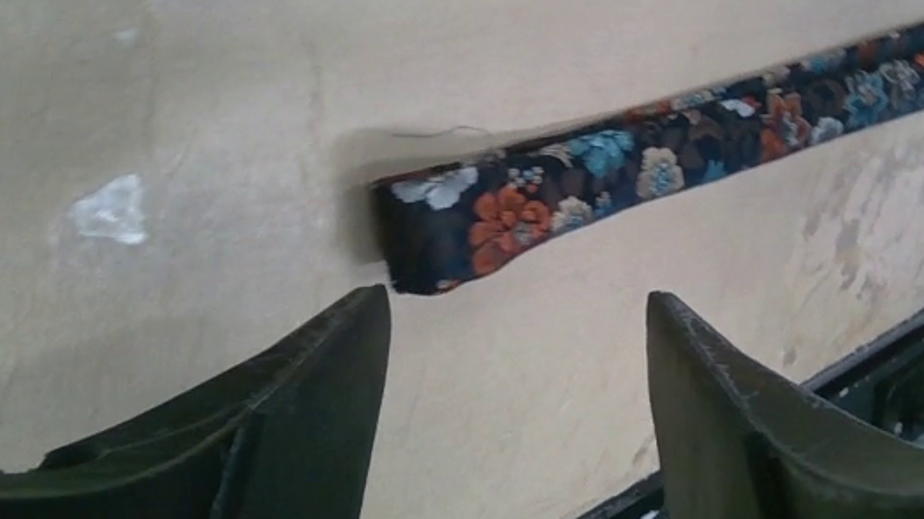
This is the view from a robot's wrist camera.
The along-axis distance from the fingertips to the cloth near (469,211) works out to 0.055 meters.
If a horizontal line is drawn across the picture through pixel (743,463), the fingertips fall above it.
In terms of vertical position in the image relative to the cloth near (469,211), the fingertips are further down.
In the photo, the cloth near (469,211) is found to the left of the gripper.
